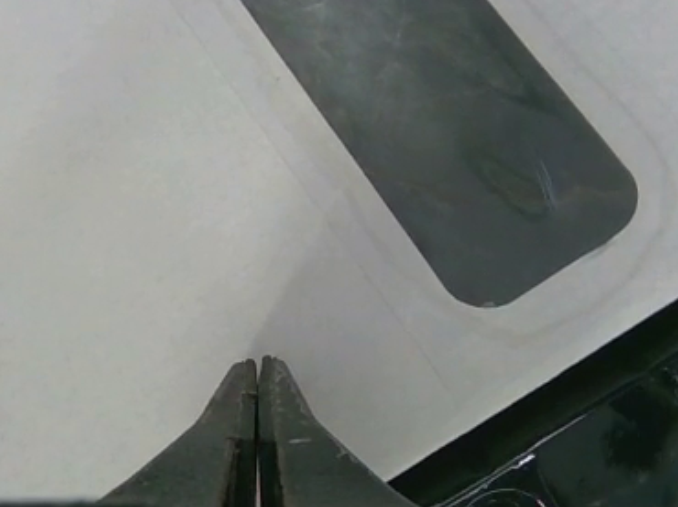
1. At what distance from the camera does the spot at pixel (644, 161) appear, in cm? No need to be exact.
16 centimeters.
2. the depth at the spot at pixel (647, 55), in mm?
163 millimeters.
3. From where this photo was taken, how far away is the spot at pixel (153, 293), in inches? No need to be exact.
7 inches.
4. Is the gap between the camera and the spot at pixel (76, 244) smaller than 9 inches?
Yep.
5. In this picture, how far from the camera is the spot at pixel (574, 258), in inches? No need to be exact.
6 inches.
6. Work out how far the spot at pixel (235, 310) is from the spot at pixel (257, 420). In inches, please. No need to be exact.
2 inches.
